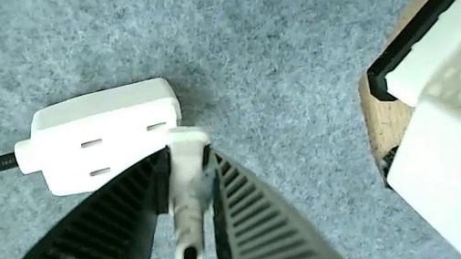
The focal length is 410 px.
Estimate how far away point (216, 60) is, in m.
0.152
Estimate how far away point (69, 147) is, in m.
0.131
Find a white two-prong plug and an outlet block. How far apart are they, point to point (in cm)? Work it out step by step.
White two-prong plug: pixel (189, 199), depth ≈ 12.0 cm
Outlet block: pixel (102, 135), depth ≈ 13.2 cm
Offset across the image ≈ 3.3 cm
Depth offset = 13.2 − 12.0 = 1.2 cm
Total distance = √(offset across the image² + depth offset²) = √(3.3² + 1.2²) = 3.5 cm
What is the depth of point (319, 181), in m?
0.194
